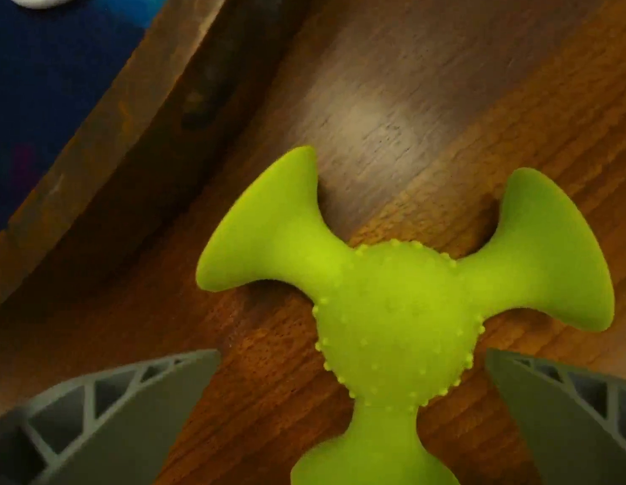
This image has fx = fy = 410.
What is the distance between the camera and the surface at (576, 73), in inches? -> I'd say 5.1 inches.
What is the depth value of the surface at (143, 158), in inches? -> That's 4.2 inches.
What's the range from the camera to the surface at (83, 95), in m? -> 0.141 metres or so.
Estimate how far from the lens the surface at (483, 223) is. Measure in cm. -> Roughly 13.6 centimetres.
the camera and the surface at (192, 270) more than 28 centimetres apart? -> no
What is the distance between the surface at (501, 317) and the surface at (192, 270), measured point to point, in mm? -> The distance is about 112 millimetres.
